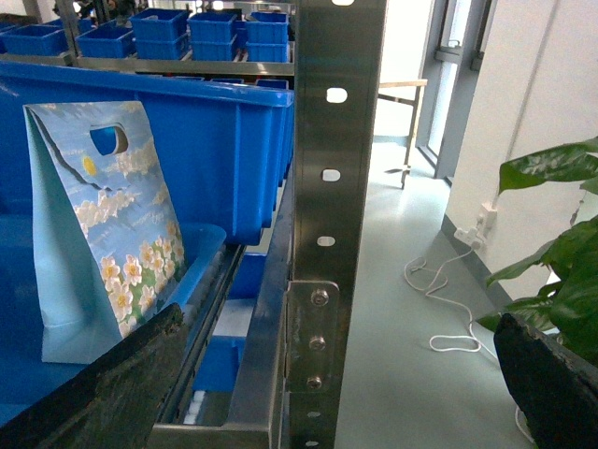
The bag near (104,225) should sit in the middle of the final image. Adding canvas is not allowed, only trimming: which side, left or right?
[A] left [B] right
B
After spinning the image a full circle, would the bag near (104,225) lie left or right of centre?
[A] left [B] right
A
